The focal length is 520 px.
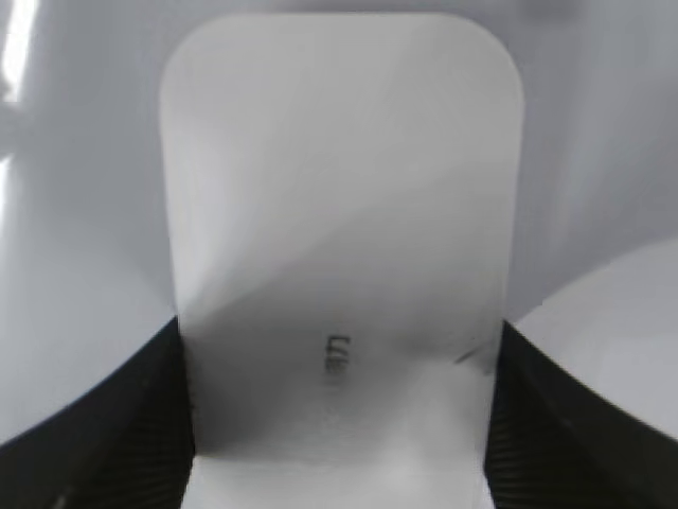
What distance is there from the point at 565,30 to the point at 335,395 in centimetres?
8.3

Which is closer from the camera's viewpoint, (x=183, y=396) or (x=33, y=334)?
(x=183, y=396)

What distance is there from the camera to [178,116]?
0.088 metres

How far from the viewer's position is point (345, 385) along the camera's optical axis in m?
0.100

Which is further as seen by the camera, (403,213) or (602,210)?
(602,210)

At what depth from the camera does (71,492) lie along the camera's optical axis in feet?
0.203

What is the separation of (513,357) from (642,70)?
6.2 centimetres

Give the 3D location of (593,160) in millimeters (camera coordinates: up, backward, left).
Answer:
(16, -111, -53)

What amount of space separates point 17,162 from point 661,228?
0.143 m

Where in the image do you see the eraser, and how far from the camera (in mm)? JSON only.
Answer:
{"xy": [340, 190], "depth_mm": 90}

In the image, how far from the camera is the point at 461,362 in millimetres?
98

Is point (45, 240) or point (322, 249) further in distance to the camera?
point (45, 240)

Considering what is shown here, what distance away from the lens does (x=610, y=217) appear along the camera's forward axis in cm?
11.6

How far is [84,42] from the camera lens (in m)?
0.105

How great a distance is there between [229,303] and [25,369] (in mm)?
78

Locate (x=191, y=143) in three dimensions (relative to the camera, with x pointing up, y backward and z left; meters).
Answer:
(0.016, -0.090, 0.026)

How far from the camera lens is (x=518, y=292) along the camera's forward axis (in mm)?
124

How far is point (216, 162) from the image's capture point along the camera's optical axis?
0.090m
